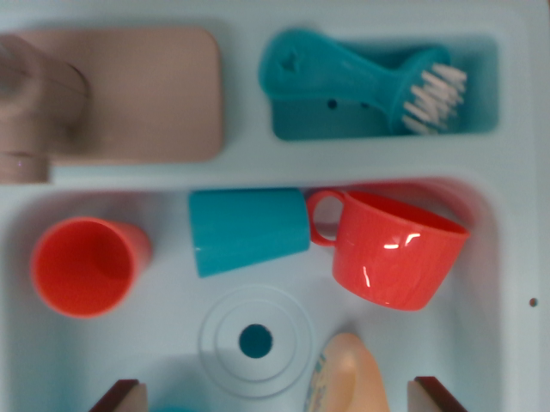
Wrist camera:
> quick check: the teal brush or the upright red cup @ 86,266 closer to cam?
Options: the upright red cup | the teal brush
the teal brush
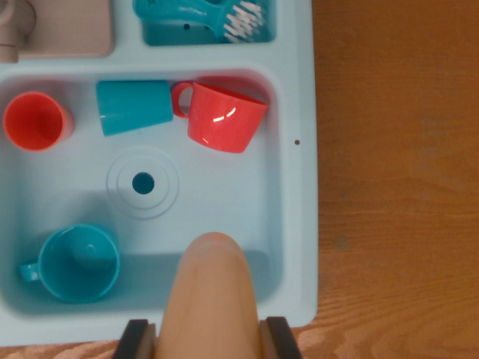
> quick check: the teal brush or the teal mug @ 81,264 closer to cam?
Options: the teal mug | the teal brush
the teal brush
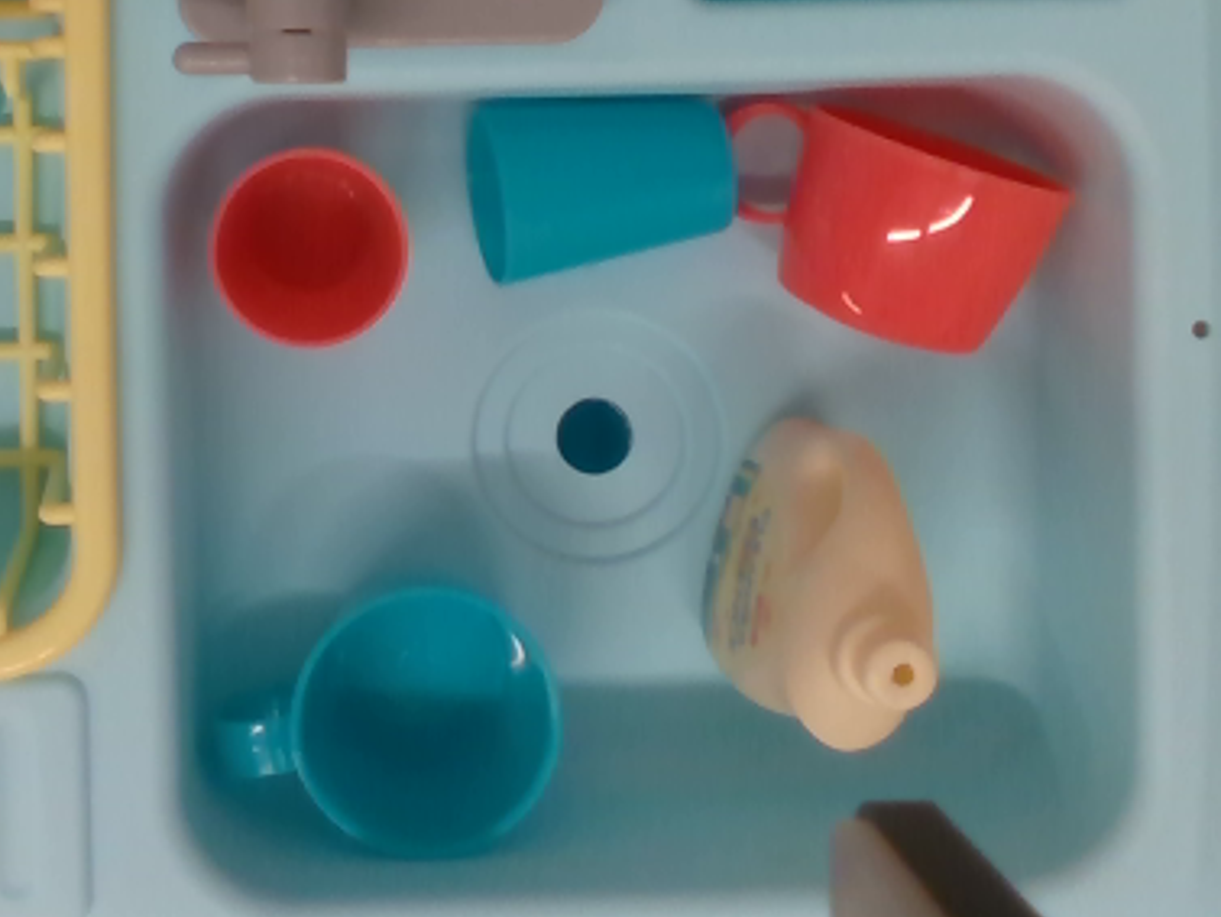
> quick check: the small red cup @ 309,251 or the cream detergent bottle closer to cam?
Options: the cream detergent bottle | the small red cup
the cream detergent bottle
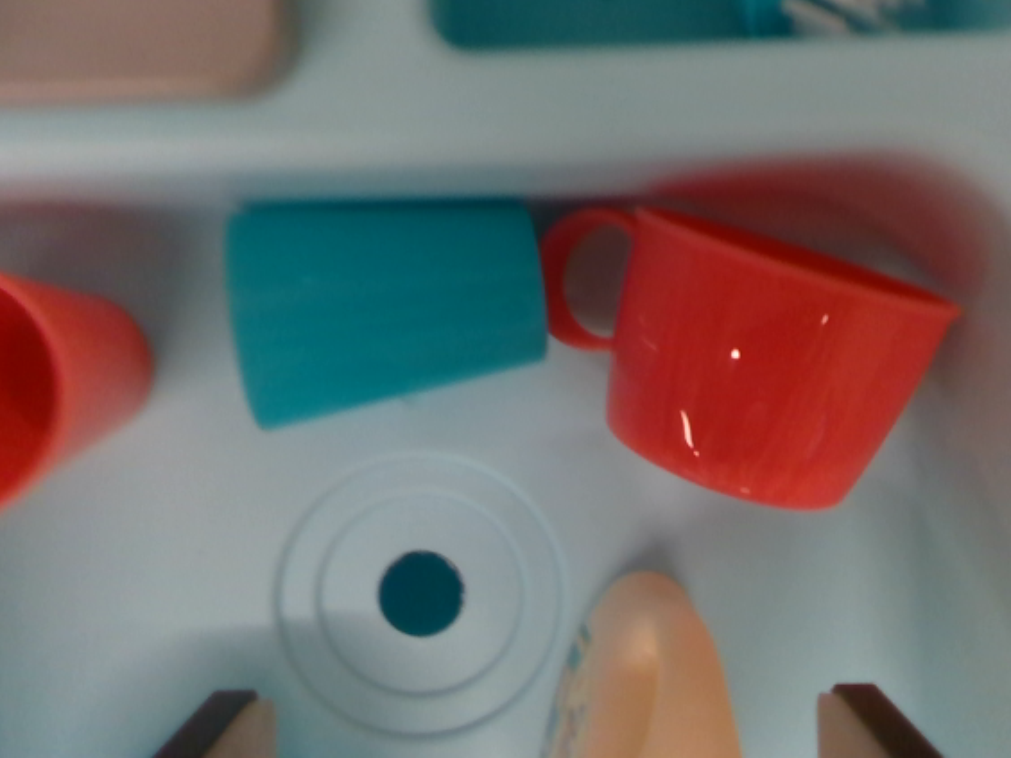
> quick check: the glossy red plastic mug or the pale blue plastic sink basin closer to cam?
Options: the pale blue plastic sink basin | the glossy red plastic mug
the glossy red plastic mug
